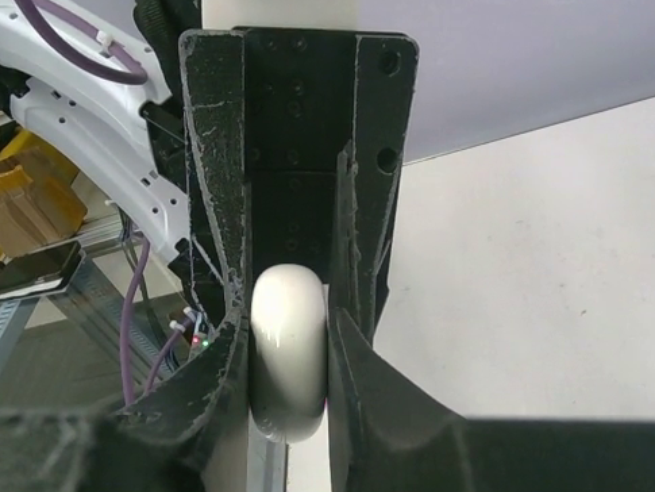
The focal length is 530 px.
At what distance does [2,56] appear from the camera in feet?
1.241

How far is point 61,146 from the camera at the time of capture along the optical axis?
0.447 m

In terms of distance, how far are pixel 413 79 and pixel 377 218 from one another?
0.049 m

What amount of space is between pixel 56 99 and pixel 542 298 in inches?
18.15

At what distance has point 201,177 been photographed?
174 millimetres

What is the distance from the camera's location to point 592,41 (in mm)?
693

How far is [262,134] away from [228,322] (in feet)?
0.277

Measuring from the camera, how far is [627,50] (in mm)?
701

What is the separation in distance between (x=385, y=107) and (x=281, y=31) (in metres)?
0.044

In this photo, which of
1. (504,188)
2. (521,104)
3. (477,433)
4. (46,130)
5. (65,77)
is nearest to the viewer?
(477,433)

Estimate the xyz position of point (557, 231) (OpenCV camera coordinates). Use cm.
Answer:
(23.1, -1.4, 54.3)

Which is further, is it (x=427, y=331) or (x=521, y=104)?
(x=521, y=104)

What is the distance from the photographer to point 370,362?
102 millimetres

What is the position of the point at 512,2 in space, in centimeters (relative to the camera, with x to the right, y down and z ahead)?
(22.6, -29.9, 65.9)

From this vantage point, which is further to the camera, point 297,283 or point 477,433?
point 297,283

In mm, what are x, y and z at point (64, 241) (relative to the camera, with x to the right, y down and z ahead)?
(-440, -8, 851)

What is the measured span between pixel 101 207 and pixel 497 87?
682mm

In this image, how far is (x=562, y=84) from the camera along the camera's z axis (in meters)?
0.732

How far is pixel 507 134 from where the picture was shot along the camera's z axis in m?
0.695

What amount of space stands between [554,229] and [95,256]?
2.239 feet

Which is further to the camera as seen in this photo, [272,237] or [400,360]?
[400,360]

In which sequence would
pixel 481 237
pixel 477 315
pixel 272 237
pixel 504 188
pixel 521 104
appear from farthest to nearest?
pixel 521 104 > pixel 504 188 > pixel 481 237 > pixel 477 315 > pixel 272 237

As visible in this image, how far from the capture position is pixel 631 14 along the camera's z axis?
67.0cm
